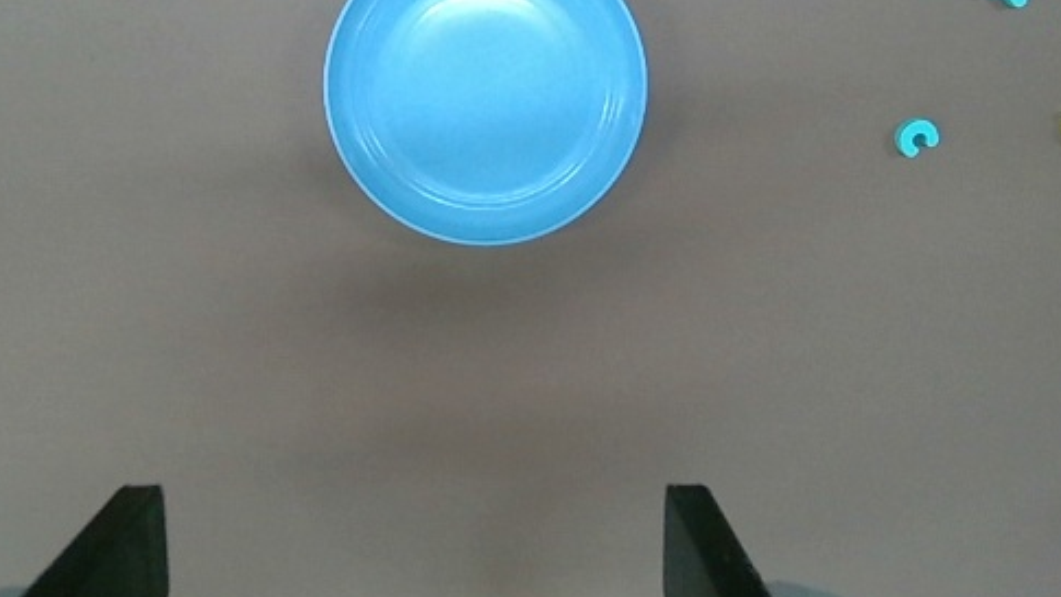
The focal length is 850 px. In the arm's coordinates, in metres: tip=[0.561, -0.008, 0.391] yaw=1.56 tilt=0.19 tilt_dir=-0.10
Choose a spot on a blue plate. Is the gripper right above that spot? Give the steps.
Blue plate: at (486, 75)
Spot straight below the gripper: (464, 113)
Offset right in the image ≈ 0.015 m
Offset up in the image ≈ 0.024 m
Image right, in the arm's axes = (cos(yaw), sin(yaw)) = (cos(1.56), sin(1.56)) = (0.011, 1.000)
Image up, in the arm's axes = (-sin(yaw), cos(yaw)) = (-1.000, 0.011)
Move = offset right × image right + offset up × image up = 0.015 × (0.011, 1.000) + 0.024 × (-1.000, 0.011) = (-0.024, 0.015) m
Goal = tip + move = (0.561, -0.008) + (-0.024, 0.015) = (0.537, 0.007) m
Distance to move = √((-0.024)² + 0.015²) = 0.028 m
Lined up (within 0.02 m)? 0.028 ≥ 0.02, so no
